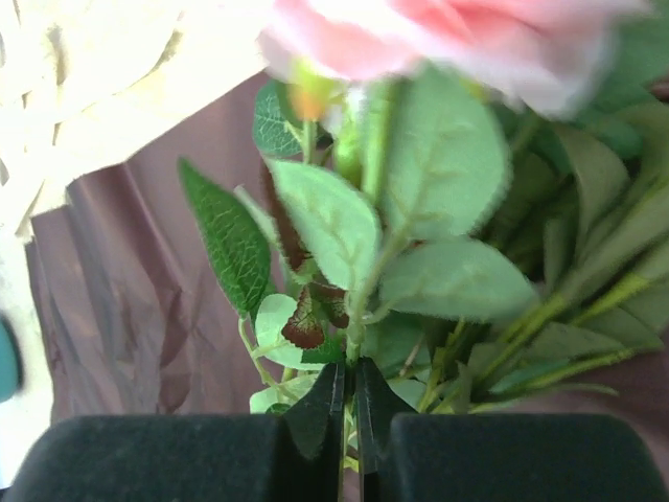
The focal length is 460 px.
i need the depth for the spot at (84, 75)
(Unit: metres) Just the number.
0.306

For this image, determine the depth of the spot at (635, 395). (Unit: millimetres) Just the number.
124

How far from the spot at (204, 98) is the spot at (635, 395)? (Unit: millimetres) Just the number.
218

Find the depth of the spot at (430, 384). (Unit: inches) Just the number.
5.4

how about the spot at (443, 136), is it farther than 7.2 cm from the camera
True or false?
true

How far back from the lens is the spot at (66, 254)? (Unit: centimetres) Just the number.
34.4

